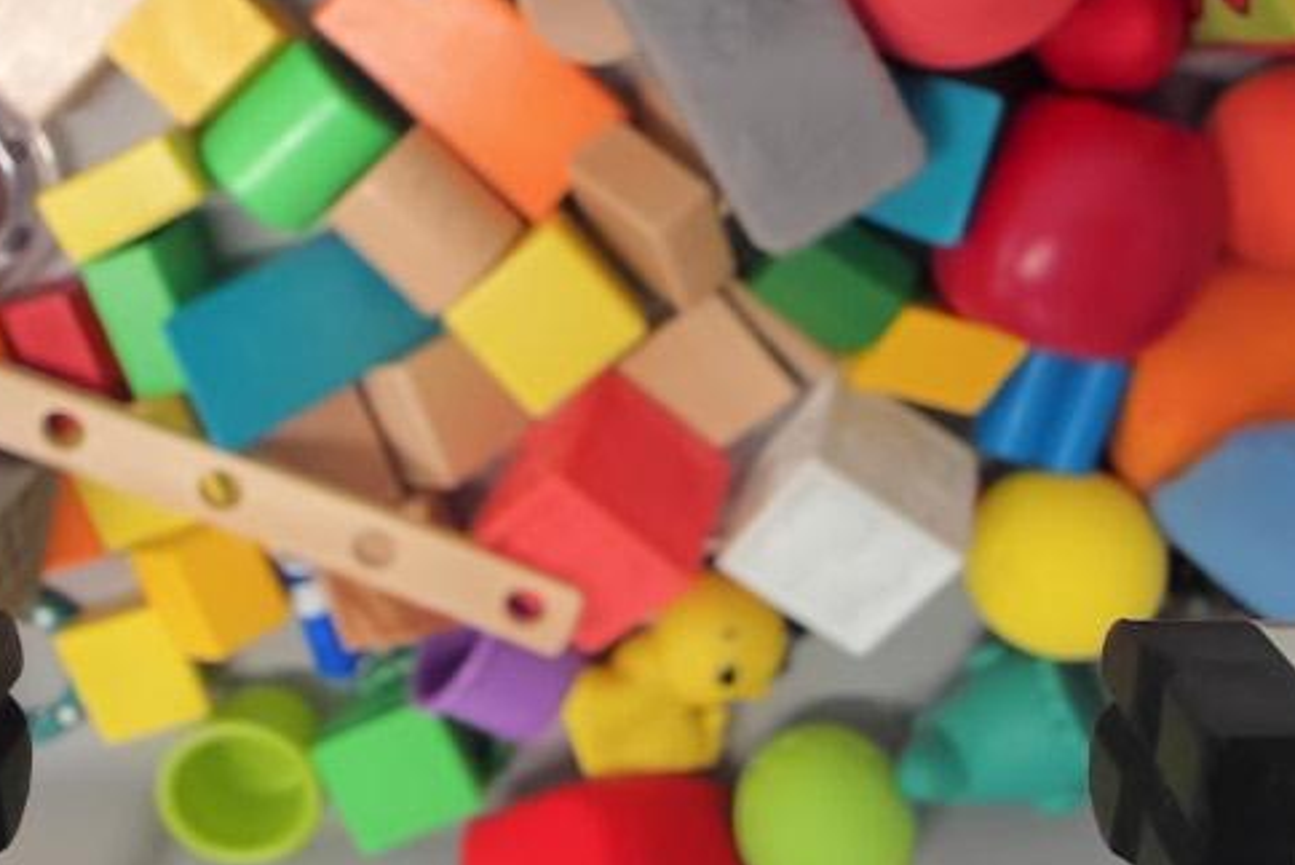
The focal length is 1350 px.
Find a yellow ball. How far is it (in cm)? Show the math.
Location: (1066, 561)
Edges: (1067, 478), (1067, 660)
Apparent size = 660 - 478 = 182 px
Physical size ≈ 5.8 cm
Distance = focal length * physical size / apparent size = 1350 * 5.8 / 182 = 43.0 cm
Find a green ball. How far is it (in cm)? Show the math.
Location: (822, 818)
Edges: (731, 828), (916, 828)
Apparent size = 916 - 731 = 185 px
Physical size ≈ 6.2 cm
Distance = focal length * physical size / apparent size = 1350 * 6.2 / 185 = 45.2 cm
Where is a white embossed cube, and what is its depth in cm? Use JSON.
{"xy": [846, 515], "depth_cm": 40.7}
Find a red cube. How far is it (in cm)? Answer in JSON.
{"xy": [608, 502], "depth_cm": 40.5}
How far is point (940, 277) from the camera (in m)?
0.41
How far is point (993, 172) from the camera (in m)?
0.39
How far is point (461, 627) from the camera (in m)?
0.47
